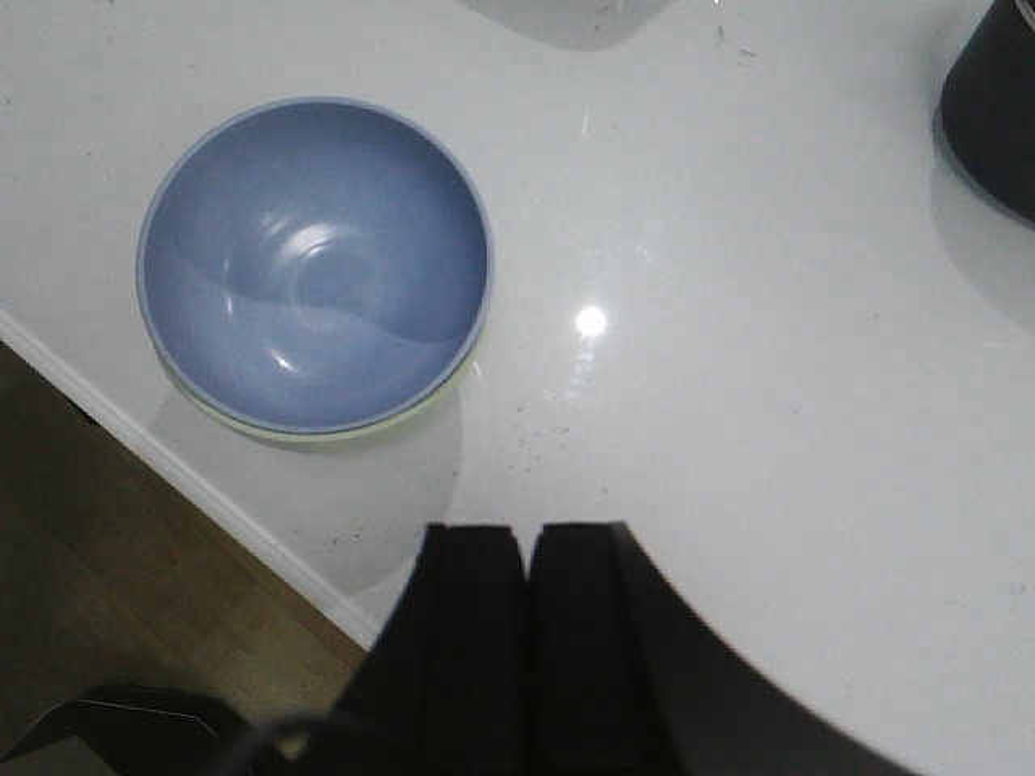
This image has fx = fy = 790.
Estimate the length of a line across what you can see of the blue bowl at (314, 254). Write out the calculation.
True size: about 13.4 cm
Edges: (138, 267), (490, 267)
Apparent size = 490 - 138 = 352 px
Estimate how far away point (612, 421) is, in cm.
36.7
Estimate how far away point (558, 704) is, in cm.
8.2
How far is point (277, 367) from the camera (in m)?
0.34
